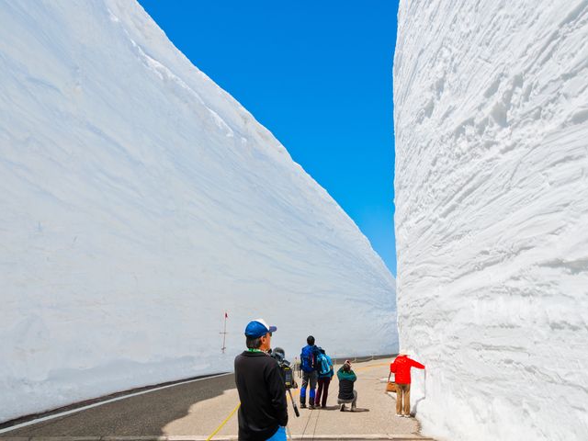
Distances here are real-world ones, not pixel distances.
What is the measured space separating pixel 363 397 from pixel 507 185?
6.66 metres

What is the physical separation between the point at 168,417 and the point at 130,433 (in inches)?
45.2

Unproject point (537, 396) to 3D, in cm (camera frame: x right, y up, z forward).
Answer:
(208, -150, 394)

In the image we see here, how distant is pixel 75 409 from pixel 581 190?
331 inches

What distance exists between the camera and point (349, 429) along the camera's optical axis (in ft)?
21.5

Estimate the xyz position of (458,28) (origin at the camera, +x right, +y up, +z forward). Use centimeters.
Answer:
(243, 282, 676)

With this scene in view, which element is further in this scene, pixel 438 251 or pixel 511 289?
pixel 438 251

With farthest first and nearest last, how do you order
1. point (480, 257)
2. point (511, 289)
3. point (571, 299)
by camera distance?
point (480, 257)
point (511, 289)
point (571, 299)

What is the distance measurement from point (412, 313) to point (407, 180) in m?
2.89

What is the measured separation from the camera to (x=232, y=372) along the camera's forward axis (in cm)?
1579

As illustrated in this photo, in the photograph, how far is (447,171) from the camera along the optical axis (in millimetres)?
6943

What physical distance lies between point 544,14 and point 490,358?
3.50m

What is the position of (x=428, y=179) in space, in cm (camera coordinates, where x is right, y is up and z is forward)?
(237, 72, 806)

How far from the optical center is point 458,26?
6765mm

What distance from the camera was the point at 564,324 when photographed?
11.8 ft

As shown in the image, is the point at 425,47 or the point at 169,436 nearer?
the point at 169,436

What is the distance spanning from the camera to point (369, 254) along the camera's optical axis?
1377 inches

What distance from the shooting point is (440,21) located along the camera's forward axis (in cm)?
785

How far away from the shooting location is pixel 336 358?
23.3 m

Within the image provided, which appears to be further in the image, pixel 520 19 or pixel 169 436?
pixel 169 436

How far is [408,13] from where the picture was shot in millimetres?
10713

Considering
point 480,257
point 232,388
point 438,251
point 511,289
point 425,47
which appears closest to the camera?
point 511,289

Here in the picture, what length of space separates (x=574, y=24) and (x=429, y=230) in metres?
4.53
